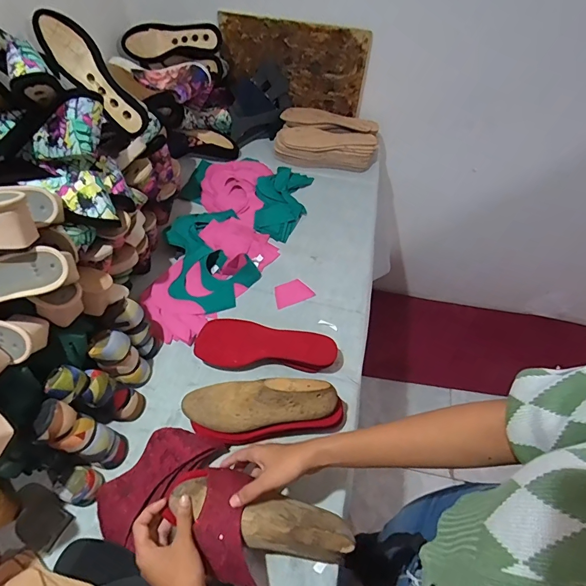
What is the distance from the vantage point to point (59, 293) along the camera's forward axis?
0.551m

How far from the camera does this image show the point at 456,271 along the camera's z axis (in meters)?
1.463

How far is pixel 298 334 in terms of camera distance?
2.253ft

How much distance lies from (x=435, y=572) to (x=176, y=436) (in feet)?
1.344

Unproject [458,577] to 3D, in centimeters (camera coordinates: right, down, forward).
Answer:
(12.1, 20.8, 28.6)

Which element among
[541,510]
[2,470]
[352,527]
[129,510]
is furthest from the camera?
[352,527]

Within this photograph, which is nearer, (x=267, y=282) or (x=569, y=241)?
(x=267, y=282)

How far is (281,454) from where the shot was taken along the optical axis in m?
0.493

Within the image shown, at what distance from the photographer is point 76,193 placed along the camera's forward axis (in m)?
0.595

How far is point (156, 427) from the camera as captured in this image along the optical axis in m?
0.651

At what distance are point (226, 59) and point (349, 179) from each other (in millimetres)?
438

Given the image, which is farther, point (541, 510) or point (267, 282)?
point (267, 282)

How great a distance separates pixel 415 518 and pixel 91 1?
1378mm

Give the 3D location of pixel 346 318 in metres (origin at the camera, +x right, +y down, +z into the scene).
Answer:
(0.104, 0.051, 0.765)

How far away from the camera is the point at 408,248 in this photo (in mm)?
1422

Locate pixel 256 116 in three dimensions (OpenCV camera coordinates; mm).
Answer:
(-99, -479, 1060)

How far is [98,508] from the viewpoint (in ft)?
1.861

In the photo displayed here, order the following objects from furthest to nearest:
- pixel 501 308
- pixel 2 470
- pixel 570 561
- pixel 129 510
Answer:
pixel 501 308, pixel 129 510, pixel 2 470, pixel 570 561

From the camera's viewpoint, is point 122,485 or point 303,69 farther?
point 303,69

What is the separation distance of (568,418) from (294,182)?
78.7cm

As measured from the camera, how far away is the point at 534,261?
52.85 inches

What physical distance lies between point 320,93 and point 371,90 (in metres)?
0.150

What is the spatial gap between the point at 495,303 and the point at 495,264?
0.259m
